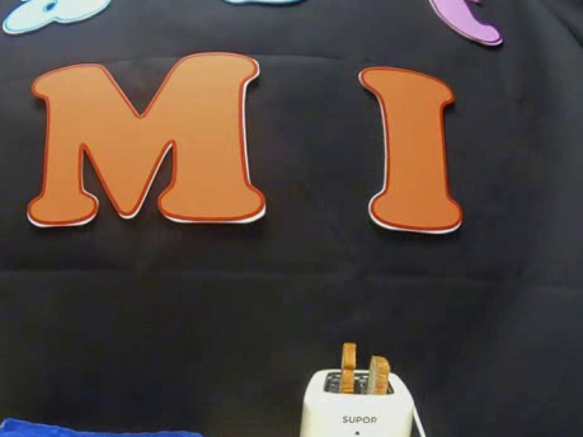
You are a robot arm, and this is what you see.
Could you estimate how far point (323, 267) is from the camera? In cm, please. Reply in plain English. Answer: 57.5 cm from the camera.
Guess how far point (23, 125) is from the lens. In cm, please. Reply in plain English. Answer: That's 56.0 cm.
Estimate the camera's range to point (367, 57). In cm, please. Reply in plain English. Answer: I'd say 62.2 cm.
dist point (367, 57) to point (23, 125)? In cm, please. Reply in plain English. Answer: My estimate is 57.6 cm.
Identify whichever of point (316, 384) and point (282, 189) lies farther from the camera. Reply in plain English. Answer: The more distant is point (282, 189).
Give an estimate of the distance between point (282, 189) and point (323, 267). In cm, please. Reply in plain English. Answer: About 13.5 cm, straight-line.
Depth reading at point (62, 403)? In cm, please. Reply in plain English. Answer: Its depth is about 50.2 cm.
